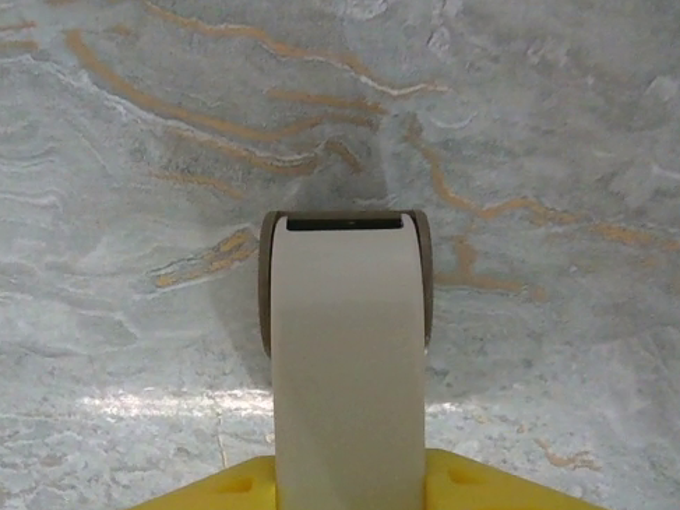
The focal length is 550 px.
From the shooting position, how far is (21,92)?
0.353 ft

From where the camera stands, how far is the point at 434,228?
109 millimetres

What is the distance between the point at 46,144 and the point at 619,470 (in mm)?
140

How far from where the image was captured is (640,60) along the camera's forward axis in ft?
0.330

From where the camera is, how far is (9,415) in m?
0.124

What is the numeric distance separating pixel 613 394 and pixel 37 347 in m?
0.126

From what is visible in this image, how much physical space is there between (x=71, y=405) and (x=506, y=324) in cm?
9.8

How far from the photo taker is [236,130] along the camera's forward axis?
107mm

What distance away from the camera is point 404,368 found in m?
0.077

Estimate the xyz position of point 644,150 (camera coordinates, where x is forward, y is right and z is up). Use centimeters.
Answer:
(10.4, 5.8, 2.0)

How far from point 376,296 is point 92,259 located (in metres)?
0.068

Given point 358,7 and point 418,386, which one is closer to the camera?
point 418,386

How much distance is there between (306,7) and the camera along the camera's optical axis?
0.102 m

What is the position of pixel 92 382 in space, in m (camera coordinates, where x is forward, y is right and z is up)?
(0.120, -0.055, -0.028)

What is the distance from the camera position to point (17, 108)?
108 millimetres

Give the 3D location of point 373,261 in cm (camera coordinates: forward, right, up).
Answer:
(8.0, 0.5, -0.1)

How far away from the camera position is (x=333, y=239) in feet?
0.271

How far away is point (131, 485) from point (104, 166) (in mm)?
73

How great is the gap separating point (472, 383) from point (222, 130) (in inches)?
2.89

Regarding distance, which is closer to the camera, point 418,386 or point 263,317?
point 418,386

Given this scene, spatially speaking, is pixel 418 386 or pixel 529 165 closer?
pixel 418 386
